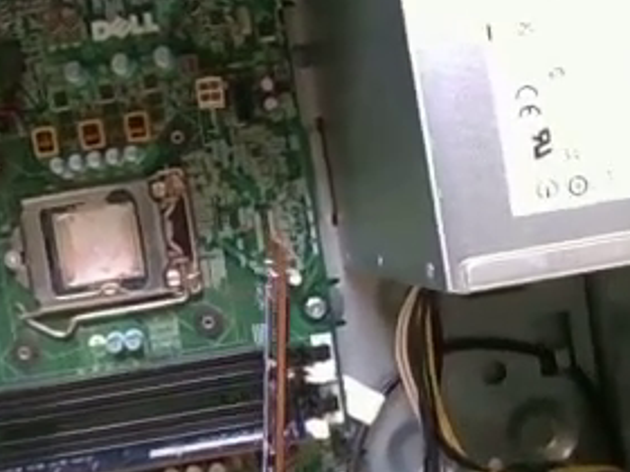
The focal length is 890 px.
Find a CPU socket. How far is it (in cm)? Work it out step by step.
Pixel: (113, 246)
Endpoints: (10, 262), (192, 231)
Size in the image = √((192 - 10)² + (262 - 231)²) = 185 px
Physical size ≈ 7.3 cm
Depth = focal length · physical size / size in the image = 890 · 7.3 / 185 = 35.1 cm
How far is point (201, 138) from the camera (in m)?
0.354
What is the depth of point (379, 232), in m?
0.285
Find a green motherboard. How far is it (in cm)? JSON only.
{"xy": [61, 169], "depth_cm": 35.2}
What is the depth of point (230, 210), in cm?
35.6
